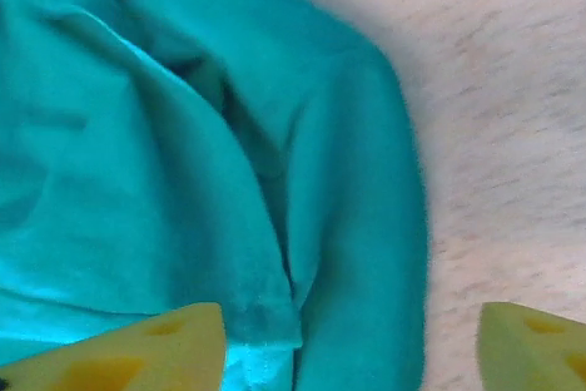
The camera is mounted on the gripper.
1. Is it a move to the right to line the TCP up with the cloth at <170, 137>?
No.
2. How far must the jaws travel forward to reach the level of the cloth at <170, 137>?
About 11.2 centimeters.
